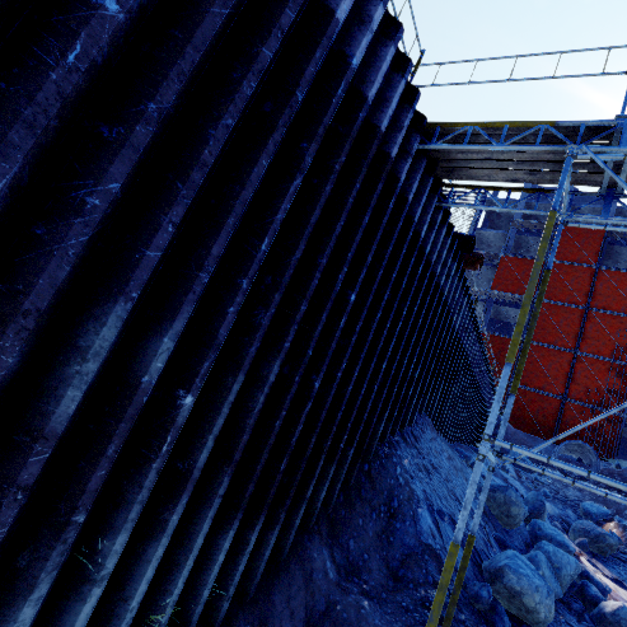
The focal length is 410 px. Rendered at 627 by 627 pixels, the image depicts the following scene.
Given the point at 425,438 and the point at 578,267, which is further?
the point at 578,267

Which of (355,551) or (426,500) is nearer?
(355,551)

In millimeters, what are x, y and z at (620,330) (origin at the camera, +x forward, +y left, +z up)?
(33196, -26160, -1392)

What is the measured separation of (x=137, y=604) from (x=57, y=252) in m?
3.15

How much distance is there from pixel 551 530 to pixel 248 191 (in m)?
13.4

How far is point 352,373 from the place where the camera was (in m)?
6.29

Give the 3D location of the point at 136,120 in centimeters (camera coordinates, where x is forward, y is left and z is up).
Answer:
(276, 115, 127)

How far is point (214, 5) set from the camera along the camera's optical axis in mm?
3020

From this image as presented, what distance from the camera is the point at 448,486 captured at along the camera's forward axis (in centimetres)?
888

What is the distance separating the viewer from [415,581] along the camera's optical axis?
6235 millimetres

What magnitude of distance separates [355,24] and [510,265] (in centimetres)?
3716

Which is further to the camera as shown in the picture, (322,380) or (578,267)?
(578,267)

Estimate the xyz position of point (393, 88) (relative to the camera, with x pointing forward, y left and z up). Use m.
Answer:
(5.47, -1.10, 3.05)

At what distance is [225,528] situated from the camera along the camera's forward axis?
14.9ft

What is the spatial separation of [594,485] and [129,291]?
25283 millimetres

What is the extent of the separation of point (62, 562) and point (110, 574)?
43 cm

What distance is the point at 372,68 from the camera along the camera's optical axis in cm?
500

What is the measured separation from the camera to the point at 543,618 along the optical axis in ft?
21.2

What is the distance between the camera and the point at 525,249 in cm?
4216

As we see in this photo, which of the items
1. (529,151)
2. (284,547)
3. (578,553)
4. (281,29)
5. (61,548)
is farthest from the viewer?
(578,553)

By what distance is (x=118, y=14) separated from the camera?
99.5 inches

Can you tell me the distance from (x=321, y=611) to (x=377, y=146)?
6240 mm

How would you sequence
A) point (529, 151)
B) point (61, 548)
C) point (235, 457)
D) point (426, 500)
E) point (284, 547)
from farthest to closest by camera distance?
1. point (426, 500)
2. point (529, 151)
3. point (284, 547)
4. point (235, 457)
5. point (61, 548)
